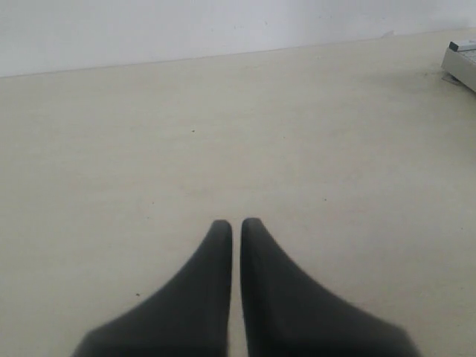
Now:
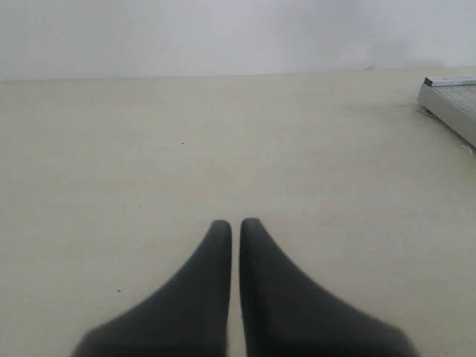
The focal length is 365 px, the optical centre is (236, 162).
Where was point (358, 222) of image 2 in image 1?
[381, 208]
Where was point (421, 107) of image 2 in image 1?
[446, 74]
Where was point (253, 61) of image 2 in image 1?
[263, 36]
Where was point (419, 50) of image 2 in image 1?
[441, 11]
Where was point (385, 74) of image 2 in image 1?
[405, 39]
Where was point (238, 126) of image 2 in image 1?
[249, 109]
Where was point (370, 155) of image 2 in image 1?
[391, 131]
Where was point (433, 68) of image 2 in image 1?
[459, 30]
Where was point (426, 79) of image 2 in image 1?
[451, 43]
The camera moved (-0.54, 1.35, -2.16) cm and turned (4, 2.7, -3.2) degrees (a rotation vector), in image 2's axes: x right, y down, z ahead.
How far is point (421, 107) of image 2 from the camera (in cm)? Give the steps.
Match in image 1: (446, 74)
Lens distortion: small
With the camera's turn undone = (446, 74) rotated by (-4, -2.7, 3.2) degrees = (425, 113)
Disparity in y = 113 - 107 = 6 px, too small to triangulate
Depth by eye ≈ 57.9 cm
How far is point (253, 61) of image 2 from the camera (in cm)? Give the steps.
Match in image 1: (263, 36)
Lens distortion: small
With the camera's turn undone = (263, 36) rotated by (-4, -2.7, 3.2) degrees = (251, 65)
Disparity in y = 65 - 61 = 4 px, too small to triangulate
Depth by eye ≈ 65.0 cm
